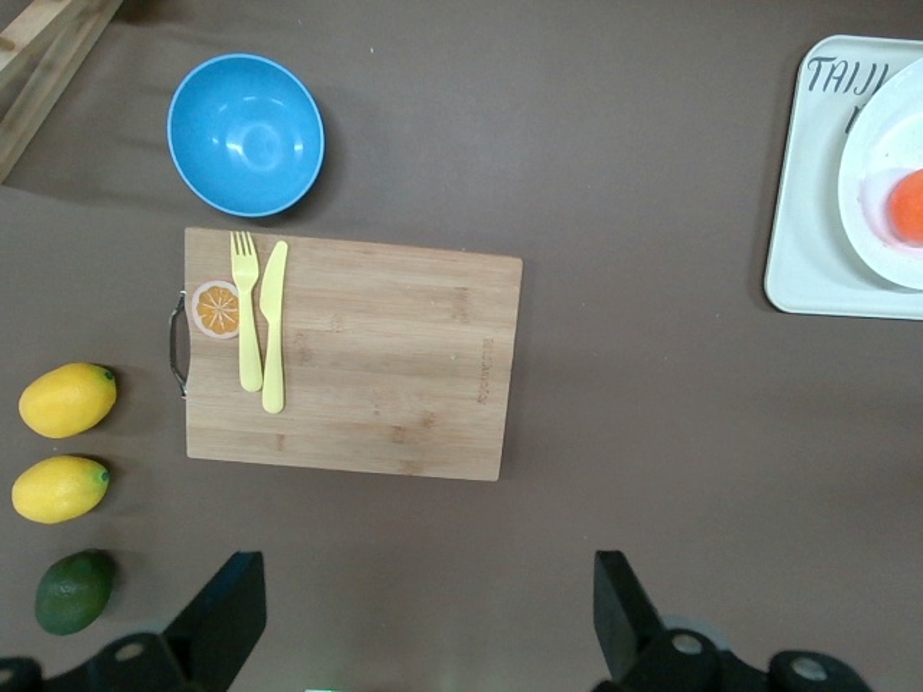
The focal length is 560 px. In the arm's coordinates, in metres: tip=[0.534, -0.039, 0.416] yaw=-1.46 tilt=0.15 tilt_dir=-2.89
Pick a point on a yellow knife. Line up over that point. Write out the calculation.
Yellow knife: pixel (274, 277)
Going straight down, the gripper lands at: (446, 318)
Offset right in the image: about -0.166 m
Offset up in the image: about 0.047 m
Image right, in the arm's axes = (cos(yaw), sin(yaw)) = (cos(-1.46), sin(-1.46)) = (0.111, -0.994)
Image up, in the arm's axes = (-sin(yaw), cos(yaw)) = (0.994, 0.111)
Move = offset right * image right + offset up * image up = -0.166 * (0.111, -0.994) + 0.047 * (0.994, 0.111) = (0.028, 0.170) m
New position = tip + move = (0.534, -0.039) + (0.028, 0.170) = (0.562, 0.131) m
Length of the move = sqrt(0.028^2 + 0.170^2) = 0.172 m
Lined up before moving (within 0.02 m)? 0.172 >= 0.02, so no
